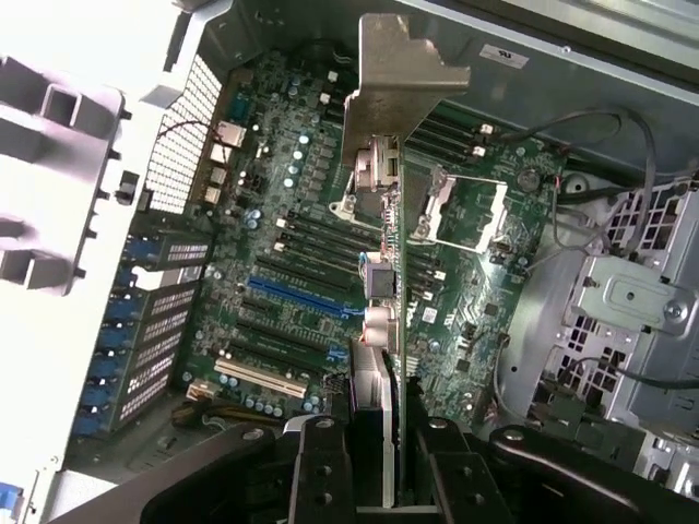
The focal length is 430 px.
Q: Quick one: the big green motherboard near column 296, row 252 or pixel column 125, row 324, which is farther out from the camera?
A: big green motherboard near column 296, row 252
Q: From pixel column 317, row 277, how far is the gpu near column 383, row 283, in millimetres? No need to be exact. Just the number.
A: 258
Q: Please tell me the depth of the gpu near column 383, row 283 as seen from the camera. Report lengths in millimetres. No need to be exact. Just the number.
A: 138
